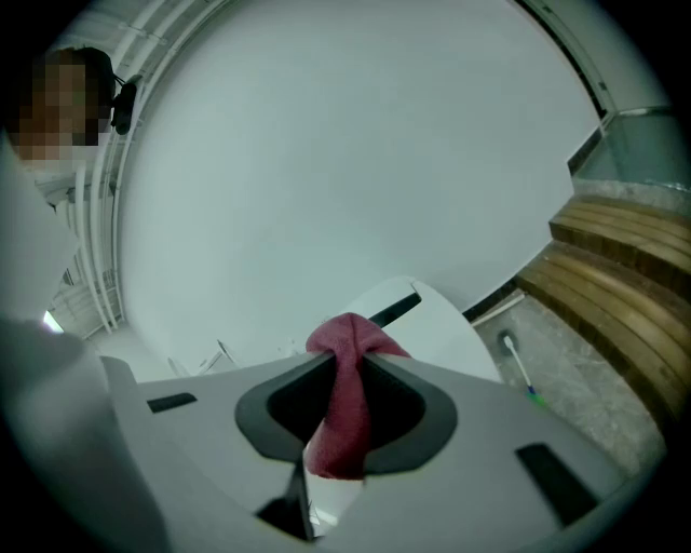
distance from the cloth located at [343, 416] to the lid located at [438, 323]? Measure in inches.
about 12 inches
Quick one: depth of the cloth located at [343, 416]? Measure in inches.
about 3 inches
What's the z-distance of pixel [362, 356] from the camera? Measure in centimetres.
about 10 centimetres
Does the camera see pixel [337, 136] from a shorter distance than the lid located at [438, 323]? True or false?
false
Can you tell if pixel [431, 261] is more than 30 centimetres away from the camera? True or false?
true
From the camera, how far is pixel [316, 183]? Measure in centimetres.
about 58 centimetres
